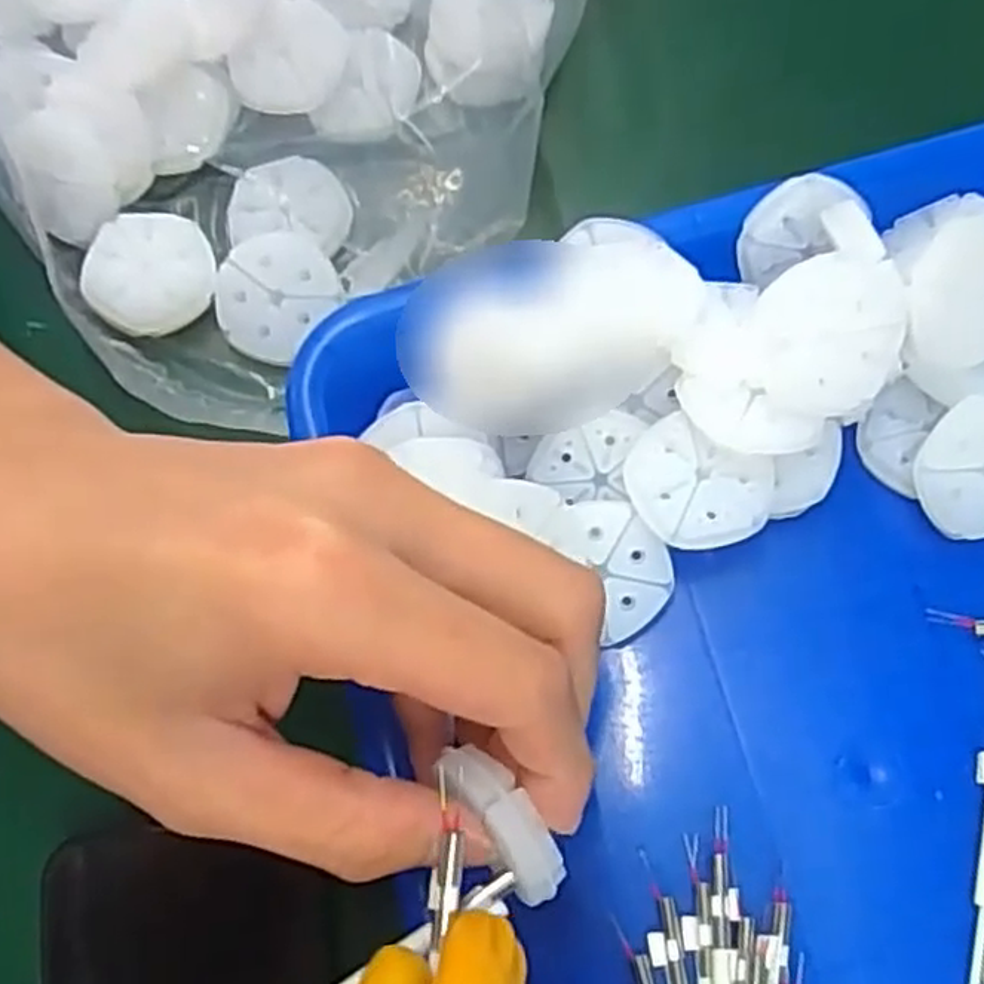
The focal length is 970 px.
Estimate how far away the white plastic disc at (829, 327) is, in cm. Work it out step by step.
Opposite edges: (831, 251), (831, 420)
True size ≈ 4.2 cm
Apparent size = 420 − 251 = 169 px
Depth = focal length × true size ÷ apparent size = 970 × 4.2 ÷ 169 = 24.1 cm
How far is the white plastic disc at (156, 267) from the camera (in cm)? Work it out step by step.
Opposite edges: (79, 274), (216, 274)
True size ≈ 4.1 cm
Apparent size = 216 − 79 = 137 px
Depth = focal length × true size ÷ apparent size = 970 × 4.1 ÷ 137 = 29.0 cm
